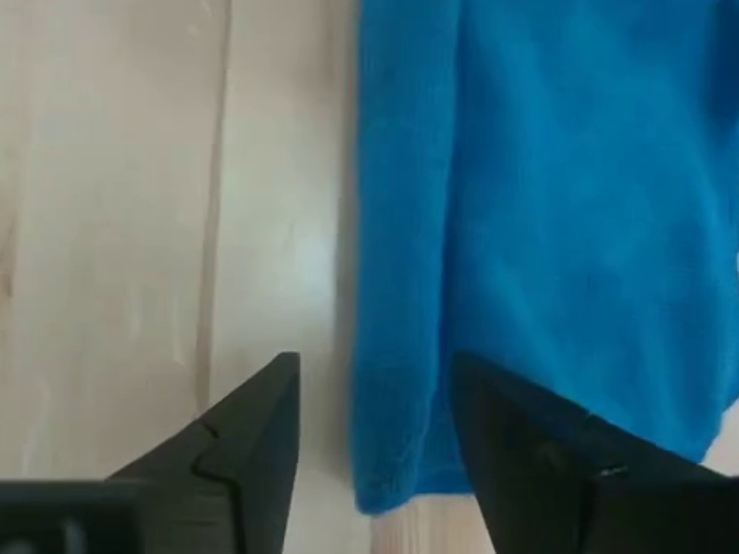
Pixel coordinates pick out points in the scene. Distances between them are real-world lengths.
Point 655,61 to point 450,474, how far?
They're about 14.7 cm apart.
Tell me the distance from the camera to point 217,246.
Estimated at 12.7 cm.
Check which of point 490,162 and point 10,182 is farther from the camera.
Point 490,162 is the more distant one.
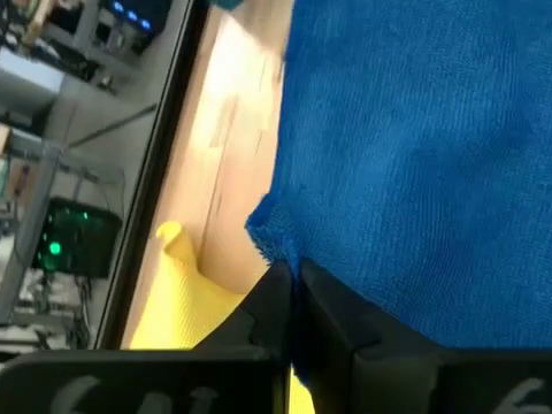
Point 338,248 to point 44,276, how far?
They're about 279.7 cm apart.
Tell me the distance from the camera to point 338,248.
Estimated at 13.0 cm.
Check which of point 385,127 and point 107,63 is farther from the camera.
Point 107,63 is the more distant one.
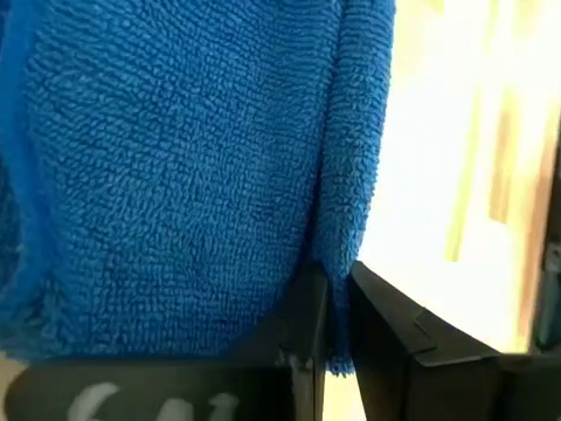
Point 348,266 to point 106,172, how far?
They're about 6.0 cm apart.
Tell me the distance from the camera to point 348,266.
Estimated at 9.5 cm.
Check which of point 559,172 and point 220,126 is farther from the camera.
Point 559,172 is the more distant one.
